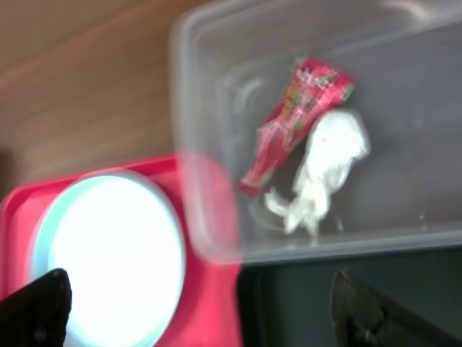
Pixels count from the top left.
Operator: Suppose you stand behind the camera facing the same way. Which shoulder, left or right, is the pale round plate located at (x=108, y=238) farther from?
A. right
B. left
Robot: A
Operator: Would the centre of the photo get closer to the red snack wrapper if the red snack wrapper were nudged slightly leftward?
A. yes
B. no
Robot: A
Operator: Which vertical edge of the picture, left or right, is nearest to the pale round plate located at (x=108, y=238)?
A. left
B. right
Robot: A
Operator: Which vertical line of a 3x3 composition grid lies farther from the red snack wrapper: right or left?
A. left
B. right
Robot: A
